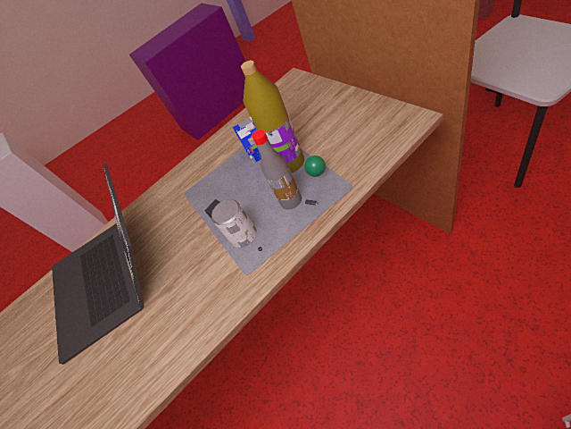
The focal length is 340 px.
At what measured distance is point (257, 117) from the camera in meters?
0.817

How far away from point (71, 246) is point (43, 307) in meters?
1.179

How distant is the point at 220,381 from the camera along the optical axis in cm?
140.7

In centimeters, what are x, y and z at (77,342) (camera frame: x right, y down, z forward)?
(-50.8, 31.2, 84.0)

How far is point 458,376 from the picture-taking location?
1.162 metres

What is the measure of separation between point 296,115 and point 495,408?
112.0 centimetres

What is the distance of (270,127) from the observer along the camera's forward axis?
83.6 cm

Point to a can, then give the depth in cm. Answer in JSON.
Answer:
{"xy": [234, 222], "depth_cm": 78.7}

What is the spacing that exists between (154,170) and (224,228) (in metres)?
1.835

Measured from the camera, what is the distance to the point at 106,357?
80.2 centimetres

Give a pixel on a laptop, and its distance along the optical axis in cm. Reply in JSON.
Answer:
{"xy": [95, 287], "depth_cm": 92.7}

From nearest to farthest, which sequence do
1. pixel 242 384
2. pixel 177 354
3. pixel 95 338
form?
pixel 177 354 < pixel 95 338 < pixel 242 384

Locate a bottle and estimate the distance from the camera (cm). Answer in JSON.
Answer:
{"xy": [277, 172], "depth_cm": 78.1}

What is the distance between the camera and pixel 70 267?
100.7 centimetres

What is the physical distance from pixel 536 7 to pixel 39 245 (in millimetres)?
3567

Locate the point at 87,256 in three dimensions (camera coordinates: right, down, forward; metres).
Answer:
(-0.581, 0.122, 1.012)

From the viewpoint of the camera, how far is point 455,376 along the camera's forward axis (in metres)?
1.165

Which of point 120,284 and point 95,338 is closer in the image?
point 95,338

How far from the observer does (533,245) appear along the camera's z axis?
1331mm

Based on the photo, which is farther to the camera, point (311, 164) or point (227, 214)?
point (311, 164)
